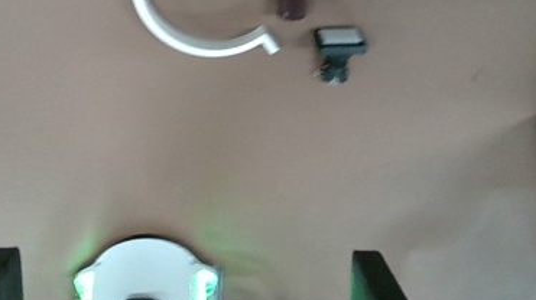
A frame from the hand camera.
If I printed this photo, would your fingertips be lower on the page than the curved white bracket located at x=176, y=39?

yes

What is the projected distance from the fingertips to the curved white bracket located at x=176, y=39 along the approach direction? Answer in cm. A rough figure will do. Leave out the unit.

42

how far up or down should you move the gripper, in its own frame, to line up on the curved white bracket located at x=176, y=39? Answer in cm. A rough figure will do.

up 6

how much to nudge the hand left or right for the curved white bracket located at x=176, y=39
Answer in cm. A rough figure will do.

left 4

